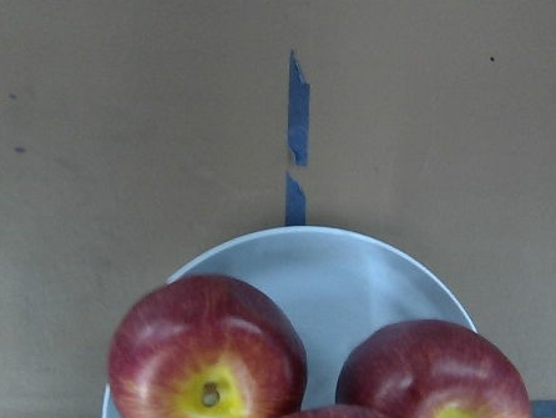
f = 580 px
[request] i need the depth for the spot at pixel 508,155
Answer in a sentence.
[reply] The camera depth at the spot at pixel 508,155 is 27.7 cm.
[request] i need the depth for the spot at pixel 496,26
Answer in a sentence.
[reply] The camera depth at the spot at pixel 496,26 is 27.6 cm.
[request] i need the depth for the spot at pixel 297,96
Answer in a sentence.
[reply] The camera depth at the spot at pixel 297,96 is 27.3 cm.
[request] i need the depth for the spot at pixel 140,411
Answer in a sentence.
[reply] The camera depth at the spot at pixel 140,411 is 20.4 cm.
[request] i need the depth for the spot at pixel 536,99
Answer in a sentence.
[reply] The camera depth at the spot at pixel 536,99 is 27.7 cm.
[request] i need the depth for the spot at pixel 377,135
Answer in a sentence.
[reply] The camera depth at the spot at pixel 377,135 is 27.5 cm.
